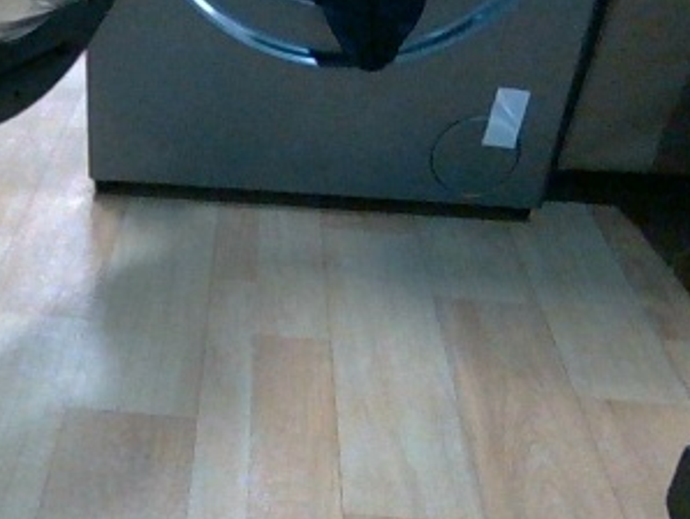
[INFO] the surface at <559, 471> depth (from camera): 36.1 in.
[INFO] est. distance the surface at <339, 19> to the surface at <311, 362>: 15.4 in.
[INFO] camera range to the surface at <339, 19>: 42.4 in.
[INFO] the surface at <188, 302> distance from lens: 41.9 in.
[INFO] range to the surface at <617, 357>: 43.1 in.
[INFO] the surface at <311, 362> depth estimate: 39.5 in.
